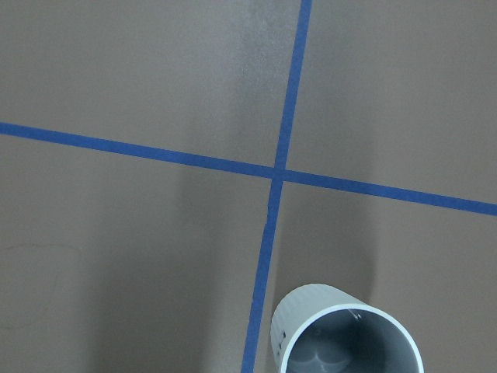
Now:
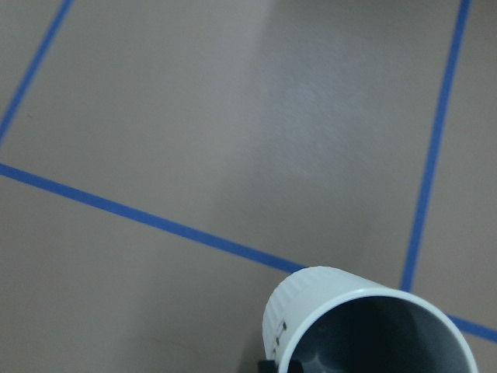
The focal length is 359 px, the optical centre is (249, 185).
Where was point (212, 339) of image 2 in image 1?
[94, 236]
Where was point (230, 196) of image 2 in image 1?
[95, 93]
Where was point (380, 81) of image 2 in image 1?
out of view
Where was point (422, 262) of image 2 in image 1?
[300, 131]
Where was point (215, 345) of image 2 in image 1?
[98, 241]
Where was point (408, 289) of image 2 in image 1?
[288, 160]
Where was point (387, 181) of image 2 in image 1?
[259, 55]
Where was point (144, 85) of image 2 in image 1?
out of view
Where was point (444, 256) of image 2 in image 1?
[321, 122]
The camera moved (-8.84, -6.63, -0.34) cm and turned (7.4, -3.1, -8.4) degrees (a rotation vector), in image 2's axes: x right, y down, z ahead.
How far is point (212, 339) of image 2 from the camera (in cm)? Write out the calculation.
Same point in image 1: (94, 236)
Lens distortion: small
Corrected for the turn = (94, 236) rotated by (-7.4, 3.1, 8.4) degrees = (104, 260)
Disparity in x = 104 - 212 = -108 px
Pixels from centre = 104 - 249 = -145 px
Depth = (focal length · move right - pixels from centre · move ahead) / disparity = (359 · (-8.84) - (-145) · (-0.34)) / (-108) = (-3173.56 - 49.3) / (-108) = -3222.86 / (-108) = 29.8 cm
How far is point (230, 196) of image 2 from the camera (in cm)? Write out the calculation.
Same point in image 1: (95, 93)
Lens distortion: small
Corrected for the turn = (95, 93) rotated by (-7.4, 3.1, 8.4) degrees = (132, 123)
Disparity in x = 132 - 230 = -98 px
Pixels from centre = 132 - 249 = -117 px
Depth = (focal length · move right - pixels from centre · move ahead) / disparity = (359 · (-8.84) - (-117) · (-0.34)) / (-98) = (-3173.56 - 39.78) / (-98) = -3213.34 / (-98) = 32.8 cm
